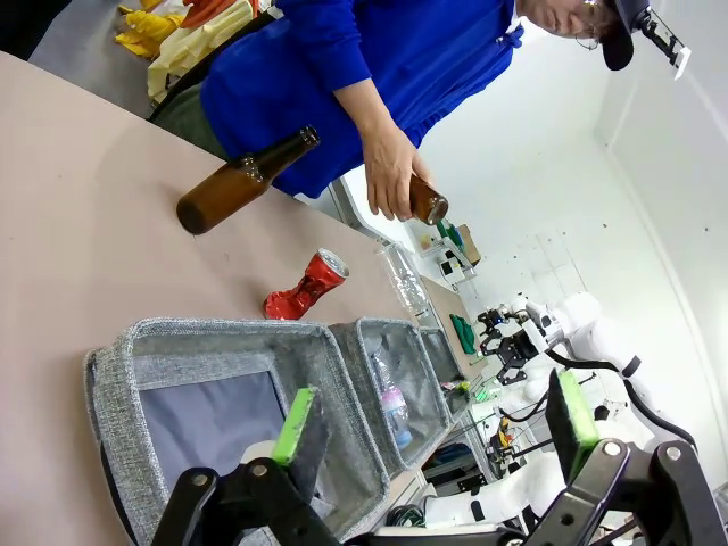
**dist the spot at column 692, row 248 to the spot at column 646, row 213? Measure in centimeters. Use a full sentence.**
The direct distance between the spot at column 692, row 248 and the spot at column 646, row 213 works out to 58.9 cm.

**dist the spot at column 497, row 183 to the spot at column 196, row 524? Measure in centimeters. Use a full sentence.**
The direct distance between the spot at column 497, row 183 and the spot at column 196, row 524 works out to 378.6 cm.

**dist the spot at column 588, row 26 to the spot at column 347, row 105? Measure in centimeters. Use a full sentence.**
The direct distance between the spot at column 588, row 26 and the spot at column 347, row 105 works out to 49.5 cm.

**What's the distance to the spot at column 588, row 26 from the camera position? Measure in centimeters. Use a full sentence.**
From the lens, the spot at column 588, row 26 is about 59.1 cm away.

**Seen from the camera, which is farther off, the spot at column 84, row 157 or the spot at column 347, row 105? Use a full sentence.**
For the spot at column 84, row 157 versus the spot at column 347, row 105, the deeper object is the spot at column 347, row 105.

**Where along the depth axis is the spot at column 646, row 213, counting from the camera? Measure in centimeters. Use a full sentence.**
The estimated depth of the spot at column 646, row 213 from the camera is 296.7 cm.

